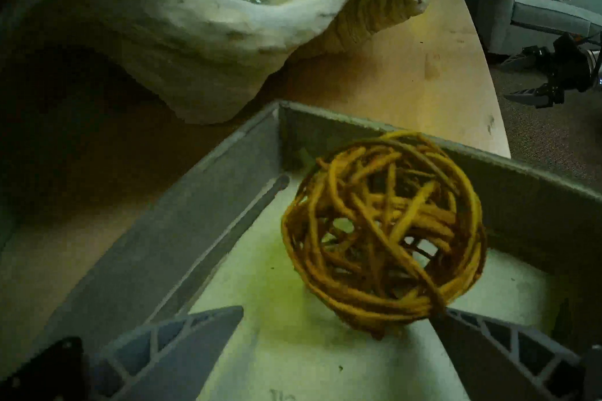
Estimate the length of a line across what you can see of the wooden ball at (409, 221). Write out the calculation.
Real size ≈ 6.7 cm
Endpoints: (297, 273), (475, 192)
Apparent size = sqrt((475 - 297)^2 + (273 - 192)^2) = 196 px
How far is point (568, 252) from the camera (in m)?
0.13
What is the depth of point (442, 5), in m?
0.42
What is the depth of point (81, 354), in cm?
5.3
